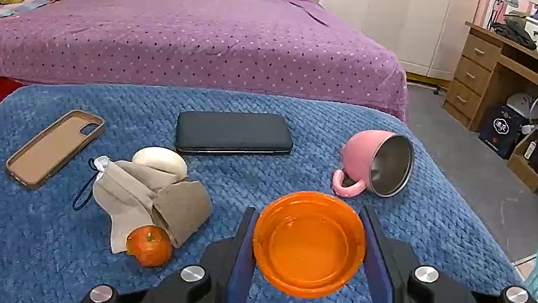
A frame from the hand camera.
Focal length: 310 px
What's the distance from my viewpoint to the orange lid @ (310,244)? 11.1 cm.
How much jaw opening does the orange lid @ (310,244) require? 3.9 cm.
